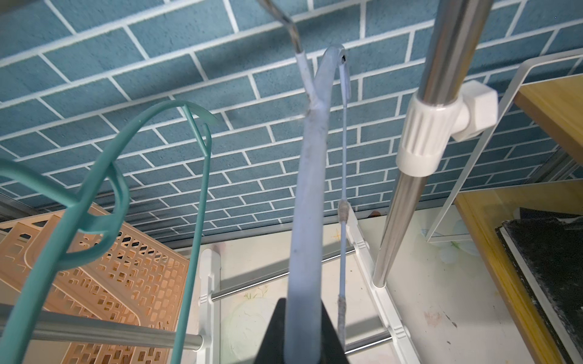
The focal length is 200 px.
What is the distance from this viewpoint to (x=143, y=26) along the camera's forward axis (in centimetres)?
24.4

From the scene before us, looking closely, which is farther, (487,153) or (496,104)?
(487,153)

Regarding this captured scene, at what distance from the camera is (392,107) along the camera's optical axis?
13.39 inches

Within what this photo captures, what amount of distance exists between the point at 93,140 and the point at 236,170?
0.244 metres

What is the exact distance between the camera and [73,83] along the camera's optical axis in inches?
11.24

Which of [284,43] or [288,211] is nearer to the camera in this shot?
[284,43]

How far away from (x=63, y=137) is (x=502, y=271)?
0.699m

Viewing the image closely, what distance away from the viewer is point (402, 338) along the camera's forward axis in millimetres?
352

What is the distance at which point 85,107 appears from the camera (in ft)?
1.020

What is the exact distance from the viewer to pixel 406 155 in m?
0.141

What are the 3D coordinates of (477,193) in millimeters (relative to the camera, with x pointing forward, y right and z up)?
(343, 305, -7)

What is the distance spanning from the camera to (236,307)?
477 millimetres

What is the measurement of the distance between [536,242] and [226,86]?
0.452 m

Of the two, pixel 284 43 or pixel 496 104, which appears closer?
pixel 496 104

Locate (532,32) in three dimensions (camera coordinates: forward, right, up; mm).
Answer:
(264, 306, 189)

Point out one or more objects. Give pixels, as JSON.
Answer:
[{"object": "pale hanger", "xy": [308, 189]}]

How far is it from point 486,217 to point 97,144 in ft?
2.157

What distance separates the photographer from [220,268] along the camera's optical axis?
0.543 m
